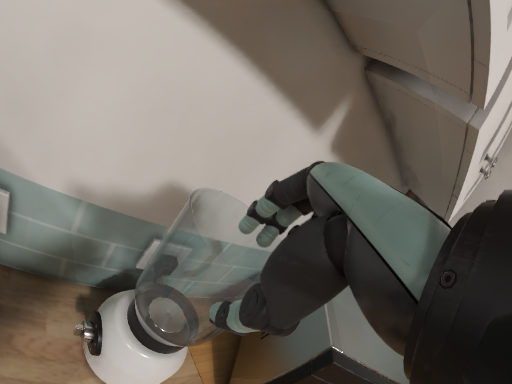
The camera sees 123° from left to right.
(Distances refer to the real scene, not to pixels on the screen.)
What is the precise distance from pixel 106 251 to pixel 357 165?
1.809 ft

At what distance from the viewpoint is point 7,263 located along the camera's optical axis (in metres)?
0.245

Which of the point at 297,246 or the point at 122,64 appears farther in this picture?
the point at 122,64

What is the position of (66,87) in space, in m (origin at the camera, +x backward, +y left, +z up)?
(-0.180, 0.203, 0.112)

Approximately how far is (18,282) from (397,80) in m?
0.726

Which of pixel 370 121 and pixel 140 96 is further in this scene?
pixel 370 121

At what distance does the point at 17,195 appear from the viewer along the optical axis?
0.682 feet

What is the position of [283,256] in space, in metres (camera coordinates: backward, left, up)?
(-0.081, -0.010, -0.023)

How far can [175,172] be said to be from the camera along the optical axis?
1.049 feet

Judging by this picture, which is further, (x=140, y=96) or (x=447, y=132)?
(x=447, y=132)

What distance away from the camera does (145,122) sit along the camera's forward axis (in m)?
0.255

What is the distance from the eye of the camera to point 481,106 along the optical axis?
166mm

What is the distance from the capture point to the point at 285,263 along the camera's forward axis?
0.259ft

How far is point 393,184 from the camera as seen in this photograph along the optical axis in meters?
0.703

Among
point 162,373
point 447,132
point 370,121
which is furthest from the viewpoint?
point 370,121

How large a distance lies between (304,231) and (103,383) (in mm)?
438

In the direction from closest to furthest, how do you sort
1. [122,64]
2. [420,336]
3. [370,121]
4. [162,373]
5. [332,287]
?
[420,336] → [332,287] → [122,64] → [162,373] → [370,121]

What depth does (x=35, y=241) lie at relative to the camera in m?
0.260

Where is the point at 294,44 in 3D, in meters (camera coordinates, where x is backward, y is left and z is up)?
(-0.270, -0.051, 0.195)

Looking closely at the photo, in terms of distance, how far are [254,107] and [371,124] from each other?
283 mm

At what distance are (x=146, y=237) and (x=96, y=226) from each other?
0.090 metres

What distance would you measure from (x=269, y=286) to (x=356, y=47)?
368 mm

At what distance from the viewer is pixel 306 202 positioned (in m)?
0.162
